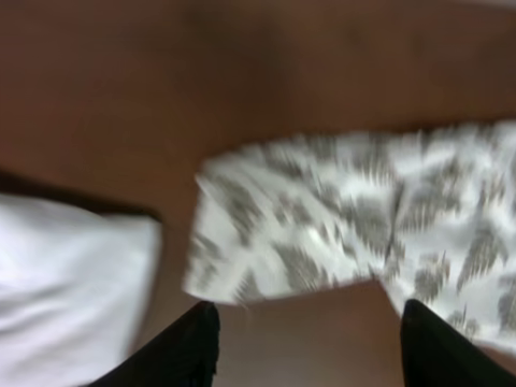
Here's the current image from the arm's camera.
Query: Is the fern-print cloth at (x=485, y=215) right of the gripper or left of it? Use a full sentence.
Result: To line up with the fern-print cloth at (x=485, y=215), the gripper must shift right.
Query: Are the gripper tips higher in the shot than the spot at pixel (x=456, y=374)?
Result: Yes.
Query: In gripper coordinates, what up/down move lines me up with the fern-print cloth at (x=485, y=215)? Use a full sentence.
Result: The up/down move of the end effector in its own frame that lines it up with the fern-print cloth at (x=485, y=215) is 5.0 inches down.
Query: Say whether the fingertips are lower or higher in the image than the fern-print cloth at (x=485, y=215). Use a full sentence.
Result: In the image, the fingertips appear lower than the fern-print cloth at (x=485, y=215).
